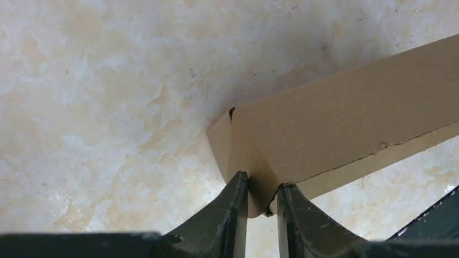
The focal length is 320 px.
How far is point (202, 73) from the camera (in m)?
0.334
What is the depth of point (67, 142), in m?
0.306
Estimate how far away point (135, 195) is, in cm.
32.9
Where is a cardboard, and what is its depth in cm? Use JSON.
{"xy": [315, 135], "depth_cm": 15.1}
